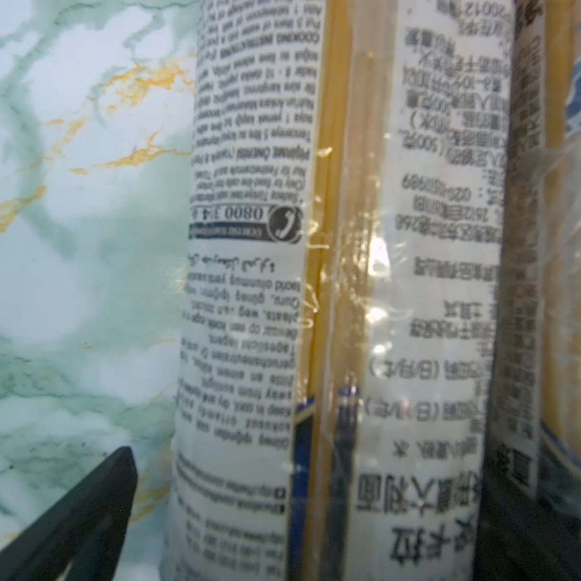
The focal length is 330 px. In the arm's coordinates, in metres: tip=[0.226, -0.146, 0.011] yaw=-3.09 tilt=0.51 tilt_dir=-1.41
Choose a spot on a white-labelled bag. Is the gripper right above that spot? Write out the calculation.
White-labelled bag: pixel (244, 307)
Going straight down, the gripper lands at: (289, 464)
Gap right in the image ≈ -0.008 m
Gap up in the image ≈ 0.043 m
Image right, in the arm's axes = (cos(yaw), sin(yaw)) = (cos(-3.09), sin(-3.09)) = (-0.999, -0.052)
Image up, in the arm's axes = (-sin(yaw), cos(yaw)) = (0.052, -0.999)
Move = gap right · image right + gap up · image up = -0.008 · (-0.999, -0.052) + 0.043 · (0.052, -0.999) = (0.010, -0.043) m
Target = tip + move = (0.226, -0.146) + (0.010, -0.043) = (0.236, -0.189) m
Distance to move = √(0.010² + (-0.043)²) = 0.044 m
Lined up (within 0.02 m)? 0.044 ≥ 0.02, so no
